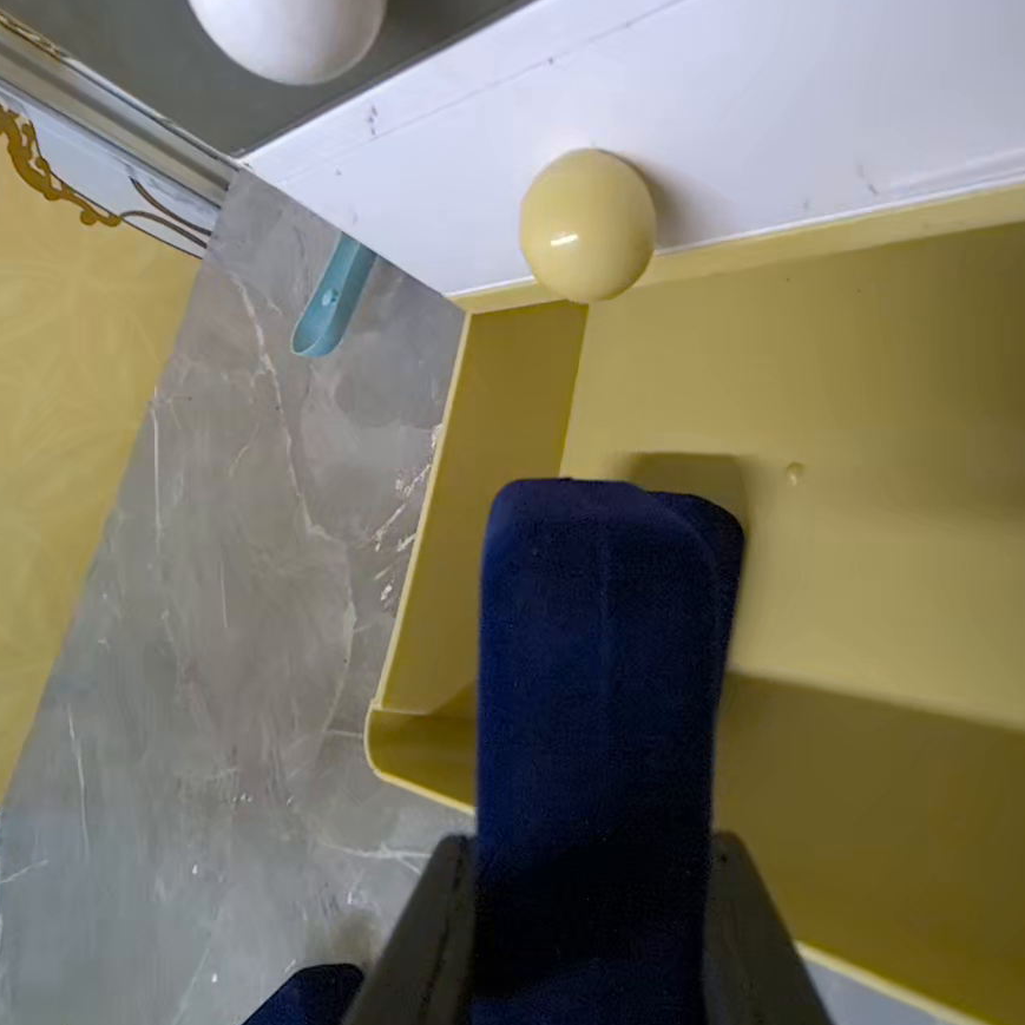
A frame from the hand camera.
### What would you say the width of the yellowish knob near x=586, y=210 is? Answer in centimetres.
2.7cm

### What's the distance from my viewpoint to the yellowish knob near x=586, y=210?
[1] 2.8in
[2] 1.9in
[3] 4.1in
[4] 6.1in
[4] 6.1in

